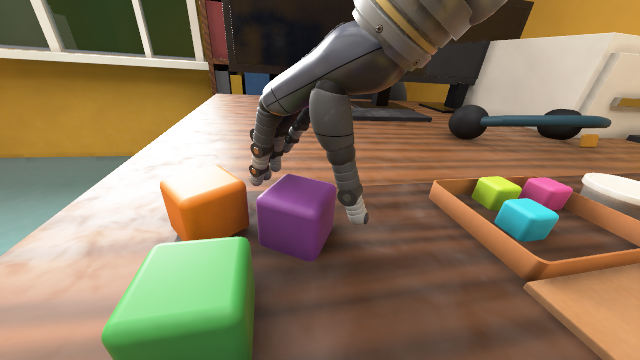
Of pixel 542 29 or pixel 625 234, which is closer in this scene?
pixel 625 234

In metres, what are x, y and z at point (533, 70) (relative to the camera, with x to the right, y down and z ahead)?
(0.818, -0.420, 0.874)

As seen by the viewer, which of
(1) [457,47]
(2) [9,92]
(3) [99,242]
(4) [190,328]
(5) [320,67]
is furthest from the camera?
(2) [9,92]

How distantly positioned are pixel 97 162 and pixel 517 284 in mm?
2806

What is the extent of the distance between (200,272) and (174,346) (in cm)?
3.5

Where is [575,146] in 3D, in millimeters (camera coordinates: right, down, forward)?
(778, -102, 694)

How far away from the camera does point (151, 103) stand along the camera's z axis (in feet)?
6.581

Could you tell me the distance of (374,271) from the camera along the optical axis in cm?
21.4

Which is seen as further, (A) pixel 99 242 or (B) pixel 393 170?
(B) pixel 393 170

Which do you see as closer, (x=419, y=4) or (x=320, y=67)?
(x=419, y=4)

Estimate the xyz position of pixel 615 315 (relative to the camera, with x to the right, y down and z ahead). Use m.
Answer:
(0.235, 0.108, 0.181)

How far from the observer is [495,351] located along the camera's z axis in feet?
0.523

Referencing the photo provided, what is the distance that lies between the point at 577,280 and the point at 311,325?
9.76 inches

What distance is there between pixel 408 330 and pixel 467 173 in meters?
0.388

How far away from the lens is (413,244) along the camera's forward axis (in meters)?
0.250

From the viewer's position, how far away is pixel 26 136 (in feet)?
6.333

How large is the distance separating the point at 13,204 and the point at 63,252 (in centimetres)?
206.0

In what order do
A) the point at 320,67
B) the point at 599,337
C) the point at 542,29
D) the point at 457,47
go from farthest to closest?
the point at 542,29, the point at 457,47, the point at 599,337, the point at 320,67

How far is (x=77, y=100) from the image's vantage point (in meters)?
1.888

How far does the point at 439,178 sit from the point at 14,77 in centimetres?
298.0

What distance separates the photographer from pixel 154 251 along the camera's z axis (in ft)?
0.479

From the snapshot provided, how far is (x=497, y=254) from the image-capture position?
24.1cm

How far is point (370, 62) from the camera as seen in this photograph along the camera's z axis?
0.133 metres
